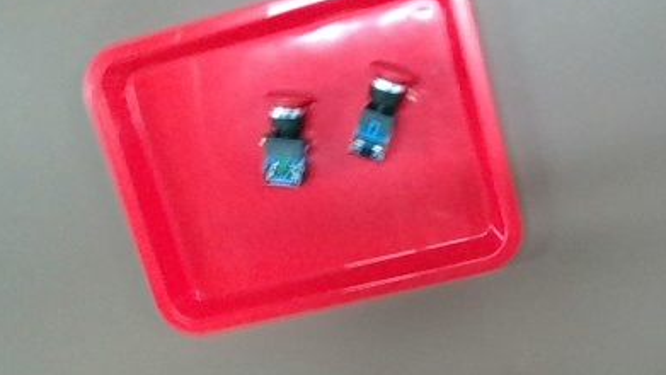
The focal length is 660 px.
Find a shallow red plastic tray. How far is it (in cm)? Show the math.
Position in the image: (237, 249)
Opposite edges: (122, 198), (493, 105)
Size in the image = sqrt((493 - 122)**2 + (198 - 105)**2) = 382 px
Physical size ~ 33.1 cm
Depth = focal length * physical size / size in the image = 660 * 33.1 / 382 = 57.2 cm
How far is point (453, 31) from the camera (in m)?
0.545
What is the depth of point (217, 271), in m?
0.611
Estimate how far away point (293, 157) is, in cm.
56.3
